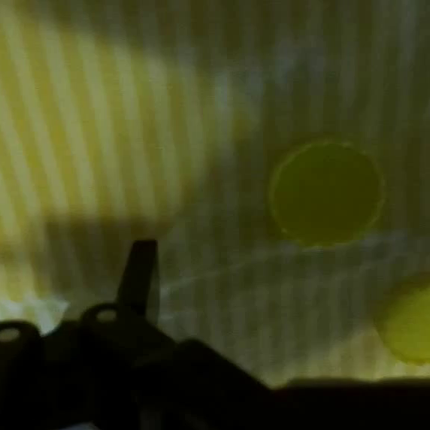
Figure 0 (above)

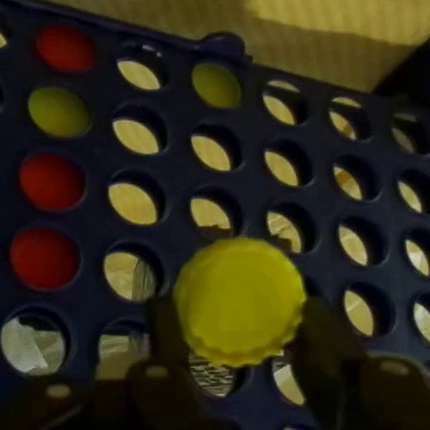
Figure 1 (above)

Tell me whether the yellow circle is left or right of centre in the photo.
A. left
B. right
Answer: A
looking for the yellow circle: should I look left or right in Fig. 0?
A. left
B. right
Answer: B
